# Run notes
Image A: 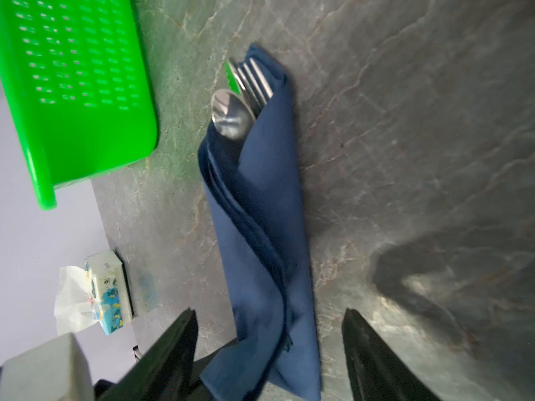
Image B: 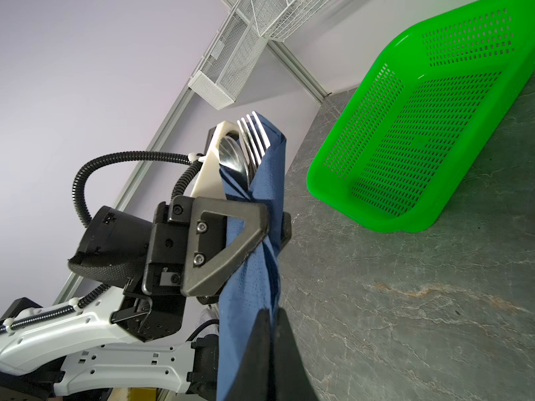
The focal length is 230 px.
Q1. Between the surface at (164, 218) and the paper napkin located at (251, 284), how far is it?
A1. 8.7 cm.

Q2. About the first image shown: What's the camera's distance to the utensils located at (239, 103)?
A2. 12.2 cm.

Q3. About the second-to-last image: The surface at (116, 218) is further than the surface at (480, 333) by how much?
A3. 36.9 cm.

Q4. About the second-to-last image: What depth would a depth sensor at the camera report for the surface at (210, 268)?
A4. 21.6 cm.

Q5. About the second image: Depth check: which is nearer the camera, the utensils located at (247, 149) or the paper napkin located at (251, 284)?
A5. The paper napkin.

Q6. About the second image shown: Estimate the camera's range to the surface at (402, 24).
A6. 48.3 cm.

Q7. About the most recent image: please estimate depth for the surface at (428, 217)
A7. 32.0 cm.

